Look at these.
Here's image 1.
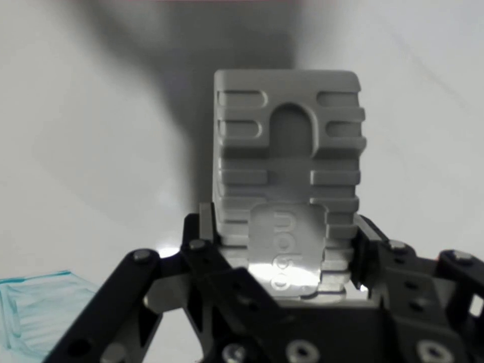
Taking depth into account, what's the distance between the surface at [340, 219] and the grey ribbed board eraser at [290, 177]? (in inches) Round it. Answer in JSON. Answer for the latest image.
{"answer_in": 1}
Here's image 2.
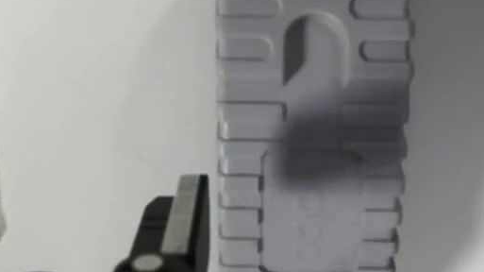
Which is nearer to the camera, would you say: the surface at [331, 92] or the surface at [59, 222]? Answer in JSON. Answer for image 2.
{"answer": "surface at [331, 92]"}
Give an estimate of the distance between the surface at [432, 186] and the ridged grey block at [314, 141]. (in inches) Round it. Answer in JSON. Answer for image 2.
{"answer_in": 3}
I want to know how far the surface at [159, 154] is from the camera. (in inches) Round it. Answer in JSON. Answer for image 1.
{"answer_in": 8}
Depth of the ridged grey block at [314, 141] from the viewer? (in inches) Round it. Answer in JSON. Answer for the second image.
{"answer_in": 7}
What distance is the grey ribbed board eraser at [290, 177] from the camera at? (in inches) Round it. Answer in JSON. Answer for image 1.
{"answer_in": 5}
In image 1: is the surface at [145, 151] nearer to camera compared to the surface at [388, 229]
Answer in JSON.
{"answer": true}
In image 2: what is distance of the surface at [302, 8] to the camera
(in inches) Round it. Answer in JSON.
{"answer_in": 7}
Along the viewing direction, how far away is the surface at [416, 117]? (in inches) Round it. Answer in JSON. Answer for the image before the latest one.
{"answer_in": 9}
